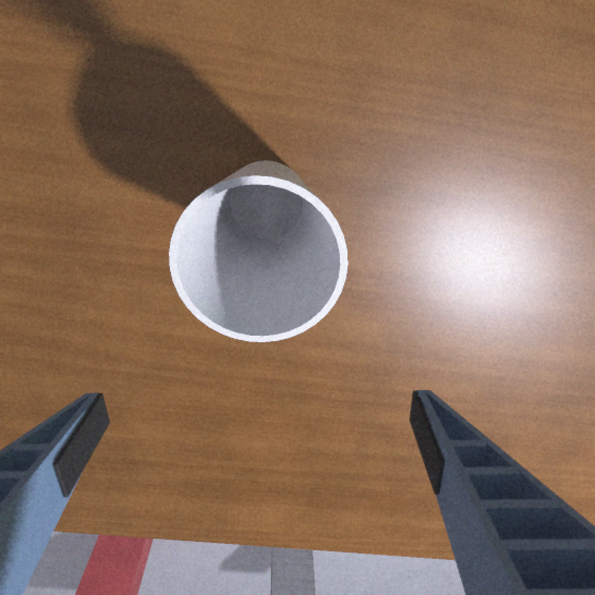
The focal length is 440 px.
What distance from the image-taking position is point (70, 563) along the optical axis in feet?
5.896

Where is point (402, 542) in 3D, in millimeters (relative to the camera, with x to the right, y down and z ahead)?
(98, 230, 412)

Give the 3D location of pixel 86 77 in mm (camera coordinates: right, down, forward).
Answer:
(-112, -117, 233)

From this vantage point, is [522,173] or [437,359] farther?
[437,359]

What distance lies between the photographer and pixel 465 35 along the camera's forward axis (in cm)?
23.1

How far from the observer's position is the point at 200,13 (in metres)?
0.223

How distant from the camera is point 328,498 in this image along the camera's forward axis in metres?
0.383

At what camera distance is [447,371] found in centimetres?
32.7

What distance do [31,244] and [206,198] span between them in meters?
0.173

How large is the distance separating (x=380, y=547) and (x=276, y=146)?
1.225 ft

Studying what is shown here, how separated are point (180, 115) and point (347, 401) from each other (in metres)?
0.228

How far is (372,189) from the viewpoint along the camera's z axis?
26.5cm

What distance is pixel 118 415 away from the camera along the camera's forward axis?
1.098ft

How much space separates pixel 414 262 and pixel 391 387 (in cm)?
10.1

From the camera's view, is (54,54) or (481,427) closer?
(54,54)

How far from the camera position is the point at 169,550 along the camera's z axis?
70.19 inches

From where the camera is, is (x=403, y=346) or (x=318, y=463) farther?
(x=318, y=463)
